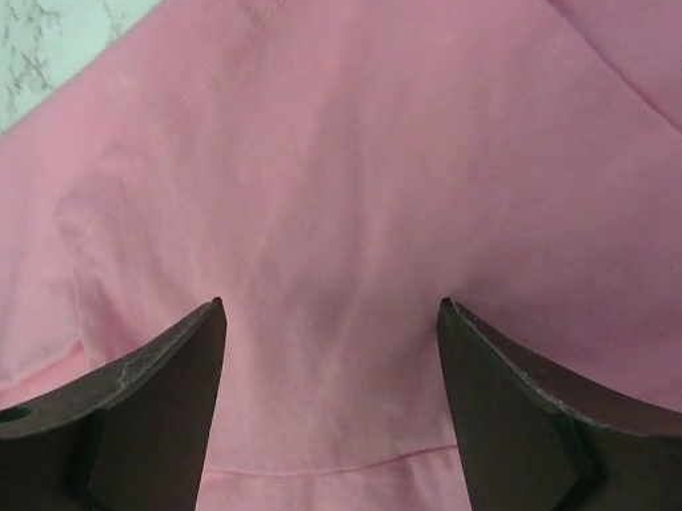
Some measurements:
[INFO] Distance (the spot at pixel (108, 282), the flat pink t-shirt seen at (353, 121)): 128 mm.
[INFO] dist the spot at pixel (350, 341) to the spot at pixel (323, 57): 91 mm.
[INFO] the spot at pixel (259, 210)–the spot at pixel (107, 334) distance: 95 mm.
[INFO] distance from the spot at pixel (137, 129) to the spot at pixel (325, 306): 108 mm.
[INFO] distant one of the spot at pixel (323, 57), the spot at pixel (107, 334): The spot at pixel (107, 334).
[INFO] the spot at pixel (137, 129) vs the spot at pixel (325, 306) nearer: The spot at pixel (325, 306).
[INFO] sensor-to-spot at pixel (350, 341) distance: 164 mm.
